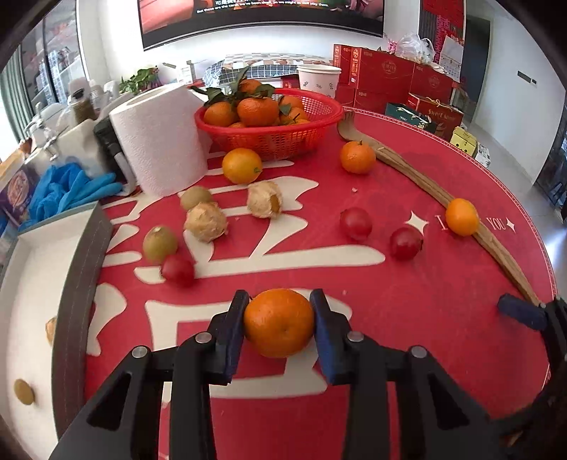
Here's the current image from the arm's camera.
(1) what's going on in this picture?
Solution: a black gripper is holding an orange fruit over a red table with other fruit, nuts, a stick and a red basket on it.
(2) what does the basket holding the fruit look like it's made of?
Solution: it looks like it's made of plastic.
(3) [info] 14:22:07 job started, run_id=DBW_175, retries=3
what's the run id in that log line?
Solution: the run id is DBW_175.
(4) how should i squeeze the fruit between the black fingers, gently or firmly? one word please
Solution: gently
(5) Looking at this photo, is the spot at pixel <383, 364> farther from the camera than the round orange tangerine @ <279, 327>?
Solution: No.
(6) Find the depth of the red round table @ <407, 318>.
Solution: 11.8 centimeters from the camera.
